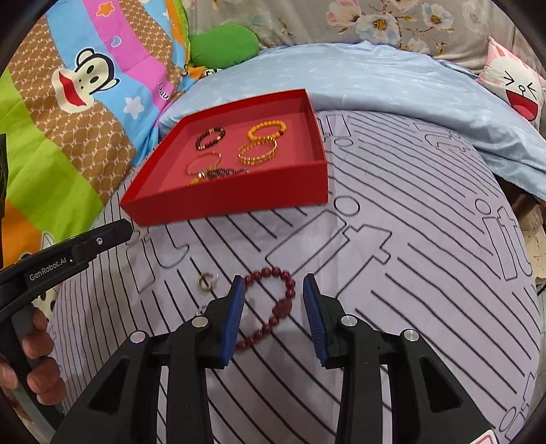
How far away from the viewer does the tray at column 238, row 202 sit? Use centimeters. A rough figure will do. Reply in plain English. The camera sees the tray at column 238, row 202 at a depth of 20 centimeters.
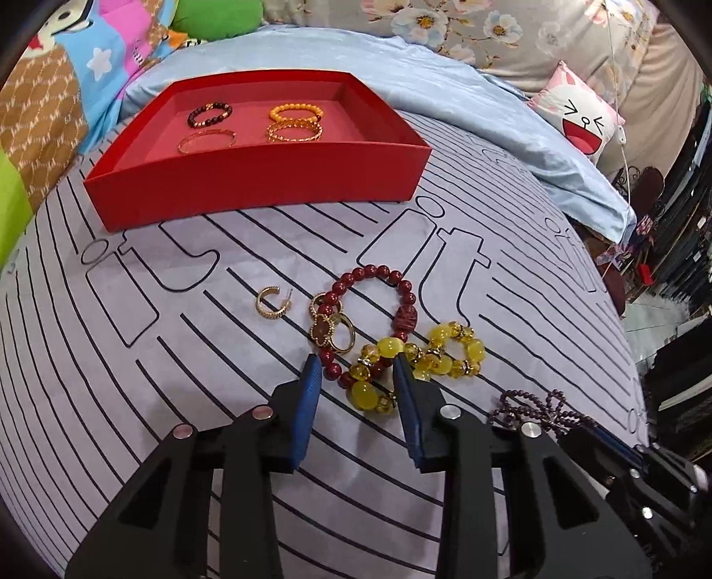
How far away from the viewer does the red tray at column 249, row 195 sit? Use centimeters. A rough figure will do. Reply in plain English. The camera sees the red tray at column 249, row 195 at a depth of 16 centimeters.
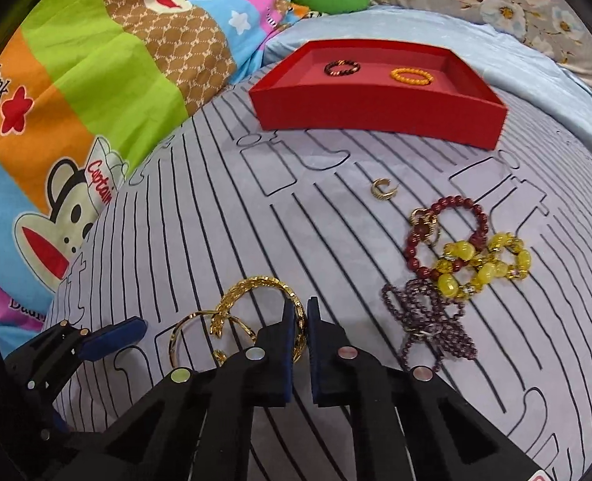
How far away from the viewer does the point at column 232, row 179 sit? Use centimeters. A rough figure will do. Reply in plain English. The camera sees the point at column 232, row 179 at a depth of 20 centimeters.
